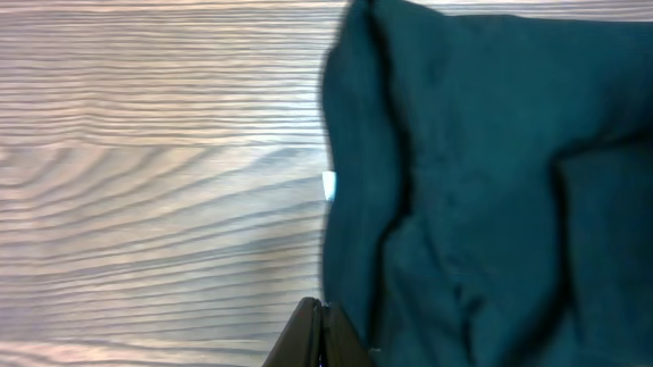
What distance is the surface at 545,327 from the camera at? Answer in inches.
8.6
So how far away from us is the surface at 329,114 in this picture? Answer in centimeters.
23.3
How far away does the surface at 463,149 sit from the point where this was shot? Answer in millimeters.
227
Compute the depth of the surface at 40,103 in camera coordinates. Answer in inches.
9.3
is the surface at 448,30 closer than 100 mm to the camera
no
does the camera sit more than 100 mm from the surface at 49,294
yes
